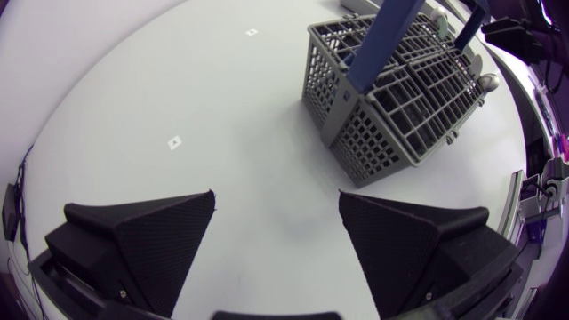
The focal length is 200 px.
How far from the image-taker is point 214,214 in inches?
8.47

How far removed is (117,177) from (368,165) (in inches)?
12.92

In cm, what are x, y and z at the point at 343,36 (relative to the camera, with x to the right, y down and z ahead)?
(6.0, -9.6, 15.4)

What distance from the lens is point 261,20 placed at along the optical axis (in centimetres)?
33.6

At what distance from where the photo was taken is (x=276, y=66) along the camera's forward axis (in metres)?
0.290

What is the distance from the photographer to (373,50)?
0.327ft

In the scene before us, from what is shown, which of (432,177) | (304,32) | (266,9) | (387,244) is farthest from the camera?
(266,9)

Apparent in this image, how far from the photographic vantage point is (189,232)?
0.077 meters

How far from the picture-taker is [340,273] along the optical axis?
18.9 centimetres

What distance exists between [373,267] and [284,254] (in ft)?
0.501

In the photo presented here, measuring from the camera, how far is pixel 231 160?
0.238 m

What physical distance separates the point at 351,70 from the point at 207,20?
0.358 m

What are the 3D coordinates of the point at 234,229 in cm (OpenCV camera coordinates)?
(-4.7, 9.5, 20.9)

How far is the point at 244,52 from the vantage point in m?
0.303

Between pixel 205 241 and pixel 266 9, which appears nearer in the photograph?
pixel 205 241

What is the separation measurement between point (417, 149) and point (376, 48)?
7.7cm

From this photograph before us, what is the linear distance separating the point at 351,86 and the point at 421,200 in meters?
0.200

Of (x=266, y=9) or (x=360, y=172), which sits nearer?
(x=360, y=172)

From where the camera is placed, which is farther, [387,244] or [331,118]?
[331,118]

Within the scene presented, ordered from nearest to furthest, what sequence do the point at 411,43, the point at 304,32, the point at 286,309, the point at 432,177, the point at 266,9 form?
1. the point at 411,43
2. the point at 286,309
3. the point at 432,177
4. the point at 304,32
5. the point at 266,9

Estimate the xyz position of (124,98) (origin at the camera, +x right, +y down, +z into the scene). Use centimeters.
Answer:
(-27.2, -8.4, 27.9)

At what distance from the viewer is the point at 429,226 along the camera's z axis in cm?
4.0

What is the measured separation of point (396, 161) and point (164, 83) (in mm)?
336
